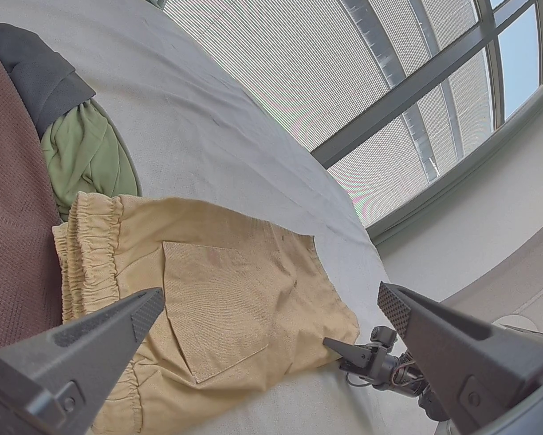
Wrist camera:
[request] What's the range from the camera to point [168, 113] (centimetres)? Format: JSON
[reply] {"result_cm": 35.5}
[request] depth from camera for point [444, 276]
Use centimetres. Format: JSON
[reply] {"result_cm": 163.5}
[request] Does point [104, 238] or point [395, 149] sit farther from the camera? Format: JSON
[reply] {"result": "point [395, 149]"}
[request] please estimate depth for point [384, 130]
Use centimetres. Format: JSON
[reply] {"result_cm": 136.9}
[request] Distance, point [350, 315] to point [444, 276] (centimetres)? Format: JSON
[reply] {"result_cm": 173.4}
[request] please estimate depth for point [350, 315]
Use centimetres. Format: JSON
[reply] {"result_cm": 47.3}
